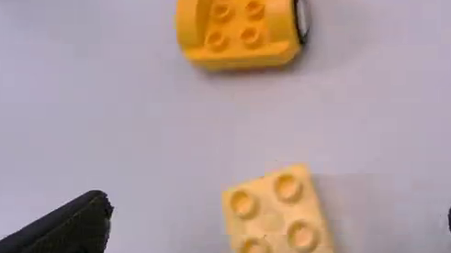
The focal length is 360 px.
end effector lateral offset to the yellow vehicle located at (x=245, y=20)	1.7 cm to the left
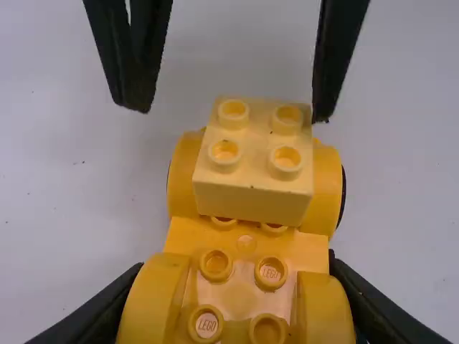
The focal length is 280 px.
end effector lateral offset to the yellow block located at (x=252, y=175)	0.4 cm to the right
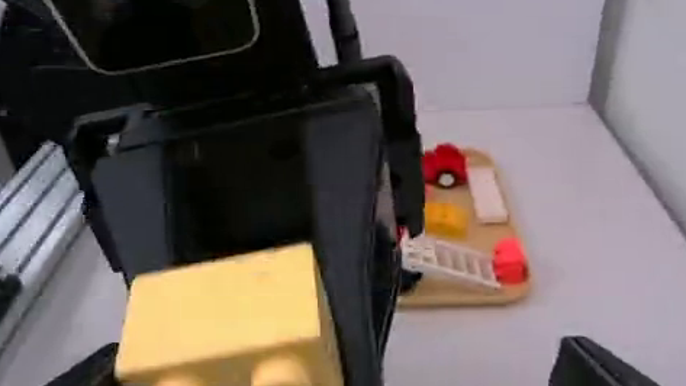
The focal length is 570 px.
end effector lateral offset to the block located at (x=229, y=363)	1.8 cm to the left
